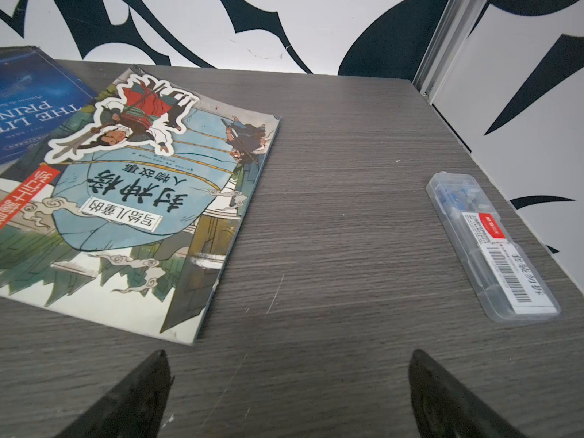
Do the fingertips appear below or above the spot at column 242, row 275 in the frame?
Below.
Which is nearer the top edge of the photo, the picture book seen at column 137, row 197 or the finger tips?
The picture book seen at column 137, row 197.
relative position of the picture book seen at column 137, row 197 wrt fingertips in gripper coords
11.8 cm left, 1.6 cm up and 12.0 cm forward.
